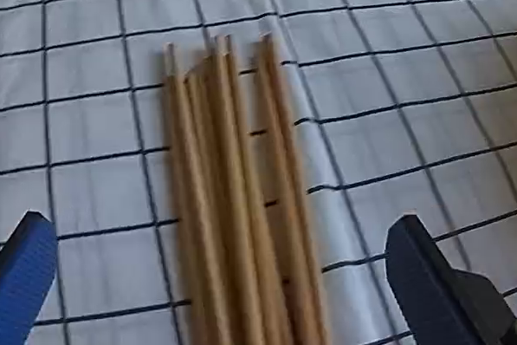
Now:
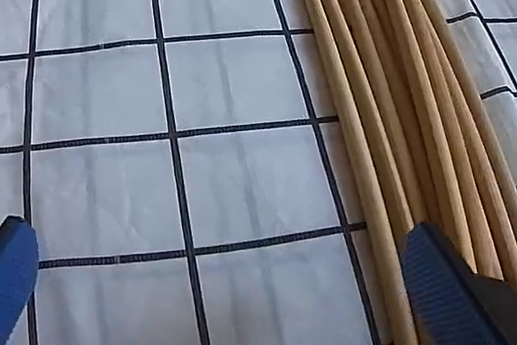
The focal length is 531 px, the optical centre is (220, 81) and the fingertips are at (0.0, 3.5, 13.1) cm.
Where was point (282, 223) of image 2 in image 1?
[126, 301]
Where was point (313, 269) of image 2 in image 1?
[148, 332]
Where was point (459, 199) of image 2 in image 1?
[255, 286]
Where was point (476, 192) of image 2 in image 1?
[278, 277]
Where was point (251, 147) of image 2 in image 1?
[108, 246]
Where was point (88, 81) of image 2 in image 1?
out of view
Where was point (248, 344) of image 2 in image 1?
out of view
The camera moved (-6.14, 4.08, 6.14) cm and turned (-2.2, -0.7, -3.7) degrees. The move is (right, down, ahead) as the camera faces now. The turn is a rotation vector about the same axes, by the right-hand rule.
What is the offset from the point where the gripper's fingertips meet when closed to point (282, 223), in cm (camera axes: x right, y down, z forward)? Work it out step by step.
Match in image 1: (126, 301)
Lens distortion: too large to triangulate
Estimated depth ≈ 15.3 cm
Right of the camera = (x - centre x) × depth / focal length = (282 - 220) × 15.3 / 531 = 1.8 cm
Down from the camera = (y - centre y) × depth / focal length = (223 - 81) × 15.3 / 531 = 4.1 cm
From the fingertips = (right, down, depth) - fingertips = (1.8, 4.1, 15.3) - (0.0, 3.5, 13.1) = (1.8, 0.6, 2.2) cm
Is that point where the fingertips would close? no
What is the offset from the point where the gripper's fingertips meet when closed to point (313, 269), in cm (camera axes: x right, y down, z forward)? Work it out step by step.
Match in image 1: (148, 332)
Lens distortion: too large to triangulate
Estimated depth ≈ 14.5 cm
Right of the camera ≈ 2.7 cm
Down from the camera ≈ 5.4 cm
From the fingertips = (right, down, depth) - fingertips = (2.7, 5.4, 14.5) - (0.0, 3.5, 13.1) = (2.7, 1.9, 1.4) cm
Is that point where the fingertips would close? no
